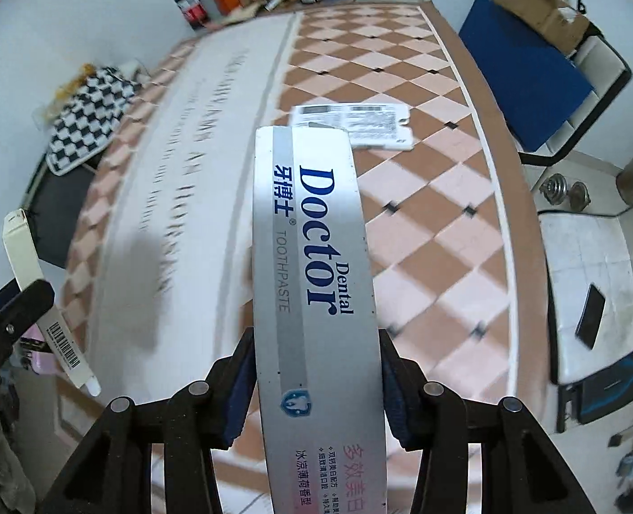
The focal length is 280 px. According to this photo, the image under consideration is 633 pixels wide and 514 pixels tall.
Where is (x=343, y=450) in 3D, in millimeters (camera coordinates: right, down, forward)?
(10, 73, 86)

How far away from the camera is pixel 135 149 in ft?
1.19

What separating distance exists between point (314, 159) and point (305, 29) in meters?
0.45

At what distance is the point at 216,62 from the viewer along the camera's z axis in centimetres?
39.6

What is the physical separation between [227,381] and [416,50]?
17.92 inches

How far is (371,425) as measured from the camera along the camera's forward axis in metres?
0.09

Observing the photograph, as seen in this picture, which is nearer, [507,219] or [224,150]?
[507,219]

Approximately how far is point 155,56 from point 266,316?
1047 millimetres

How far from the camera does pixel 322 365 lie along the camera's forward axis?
0.315ft

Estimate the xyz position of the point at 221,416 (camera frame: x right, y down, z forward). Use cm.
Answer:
(-2.7, 4.5, 6.5)

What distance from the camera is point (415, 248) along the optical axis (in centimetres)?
22.8

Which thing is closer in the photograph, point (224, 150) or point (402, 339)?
point (402, 339)

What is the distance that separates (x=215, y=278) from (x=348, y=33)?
43.6cm

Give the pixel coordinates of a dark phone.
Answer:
(590, 316)

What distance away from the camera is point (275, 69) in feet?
1.13

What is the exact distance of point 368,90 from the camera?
29.5cm

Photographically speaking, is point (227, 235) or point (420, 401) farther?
point (227, 235)

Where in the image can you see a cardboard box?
[541,5]

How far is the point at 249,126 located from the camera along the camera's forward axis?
0.31 m

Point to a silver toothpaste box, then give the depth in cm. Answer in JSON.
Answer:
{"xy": [312, 283], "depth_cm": 10.4}
